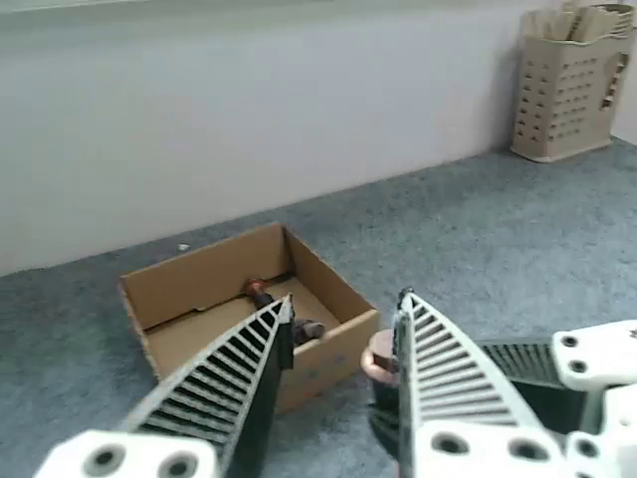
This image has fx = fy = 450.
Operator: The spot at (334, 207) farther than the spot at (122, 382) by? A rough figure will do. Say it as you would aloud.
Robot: Twenty-one centimetres.
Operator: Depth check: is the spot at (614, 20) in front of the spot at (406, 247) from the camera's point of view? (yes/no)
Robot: No.
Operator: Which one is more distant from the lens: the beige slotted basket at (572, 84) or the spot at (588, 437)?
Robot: The beige slotted basket at (572, 84).
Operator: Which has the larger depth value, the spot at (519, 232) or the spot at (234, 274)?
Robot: The spot at (519, 232).
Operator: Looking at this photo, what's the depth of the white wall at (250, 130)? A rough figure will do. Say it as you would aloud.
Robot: Fifty-one centimetres.
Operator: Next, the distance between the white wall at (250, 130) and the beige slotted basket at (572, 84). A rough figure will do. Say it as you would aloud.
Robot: Forty-two centimetres.
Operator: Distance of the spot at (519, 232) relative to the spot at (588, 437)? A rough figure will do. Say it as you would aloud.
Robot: Forty-one centimetres.
